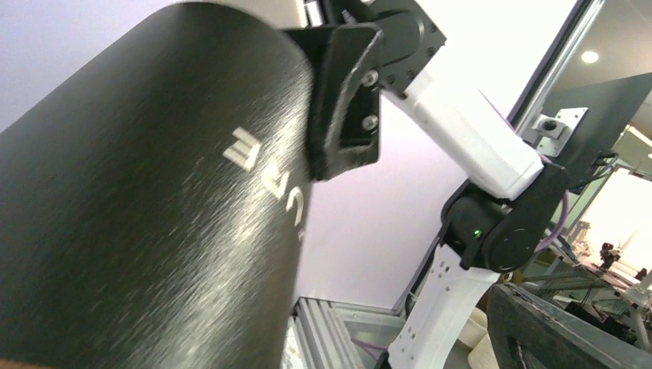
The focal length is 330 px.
Question: Give me the fingertip distance to the mug seen at (154, 215).
Answer: Roughly 2.3 in

